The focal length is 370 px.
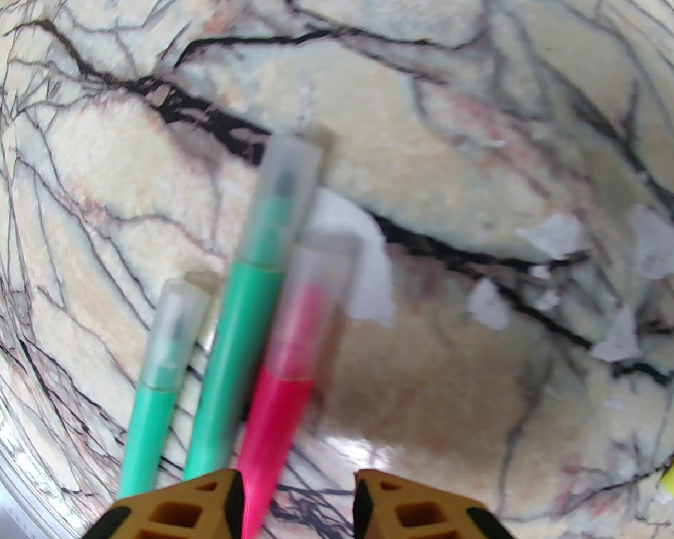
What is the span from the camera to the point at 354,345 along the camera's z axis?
0.106m

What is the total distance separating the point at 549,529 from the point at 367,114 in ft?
0.575

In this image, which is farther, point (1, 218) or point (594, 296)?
point (1, 218)

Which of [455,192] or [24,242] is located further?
[24,242]

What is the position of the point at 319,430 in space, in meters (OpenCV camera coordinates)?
(-0.005, 0.052, 0.110)

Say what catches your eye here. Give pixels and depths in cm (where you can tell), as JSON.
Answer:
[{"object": "pink pen", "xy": [275, 407], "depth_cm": 9.8}, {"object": "clear cap", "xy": [313, 309]}]

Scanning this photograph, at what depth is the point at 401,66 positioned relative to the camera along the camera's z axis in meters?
0.096

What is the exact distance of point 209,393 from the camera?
0.100 meters

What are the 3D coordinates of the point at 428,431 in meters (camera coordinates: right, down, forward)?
(0.030, 0.051, 0.106)

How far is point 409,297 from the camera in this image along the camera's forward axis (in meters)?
0.103

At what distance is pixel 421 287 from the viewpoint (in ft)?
0.335

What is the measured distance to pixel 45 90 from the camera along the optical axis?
116mm

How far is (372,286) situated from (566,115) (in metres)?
0.085

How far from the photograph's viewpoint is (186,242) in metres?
0.111

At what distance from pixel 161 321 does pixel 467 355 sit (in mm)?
92

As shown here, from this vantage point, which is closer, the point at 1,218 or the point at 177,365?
the point at 177,365

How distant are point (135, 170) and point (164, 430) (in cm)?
9.4

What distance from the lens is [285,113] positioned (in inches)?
4.04
